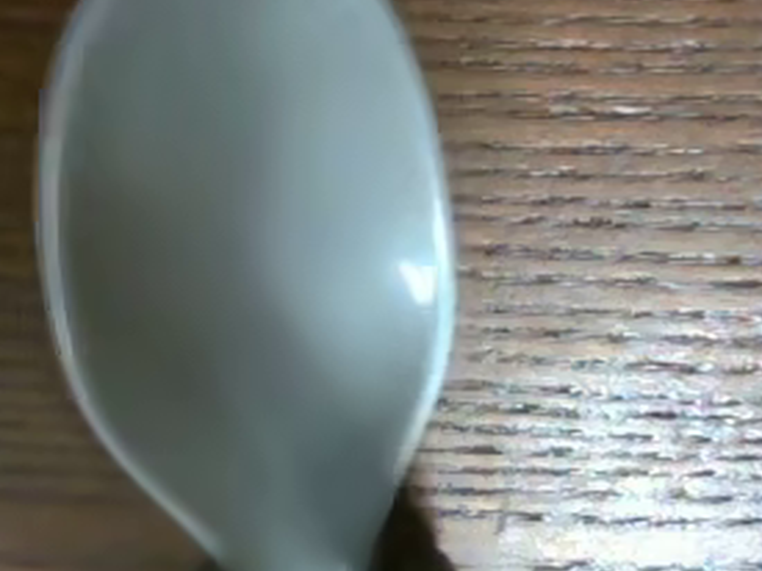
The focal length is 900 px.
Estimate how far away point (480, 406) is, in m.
0.088
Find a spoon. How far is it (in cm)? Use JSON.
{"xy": [245, 220], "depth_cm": 7.7}
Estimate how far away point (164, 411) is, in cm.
8.4
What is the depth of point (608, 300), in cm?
8.4
